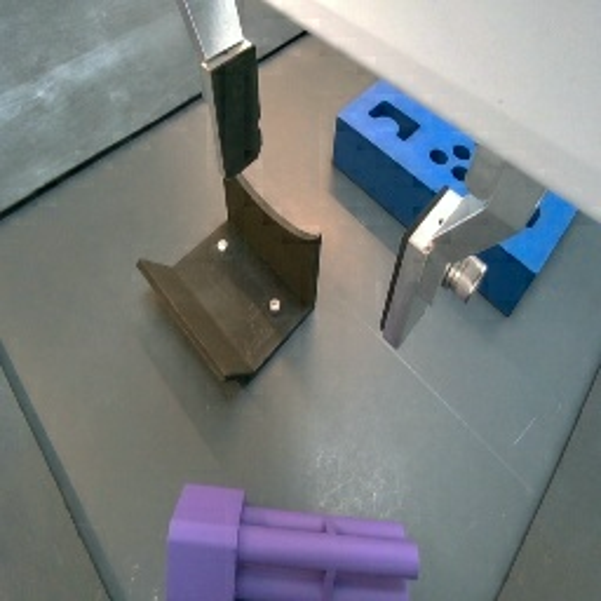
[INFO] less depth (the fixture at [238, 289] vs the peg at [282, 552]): peg
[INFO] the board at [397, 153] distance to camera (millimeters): 370
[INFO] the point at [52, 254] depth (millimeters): 366
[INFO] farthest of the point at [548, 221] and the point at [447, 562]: point at [548, 221]
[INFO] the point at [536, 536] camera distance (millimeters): 249
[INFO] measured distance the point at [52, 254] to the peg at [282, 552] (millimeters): 316
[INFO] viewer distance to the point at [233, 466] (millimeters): 278
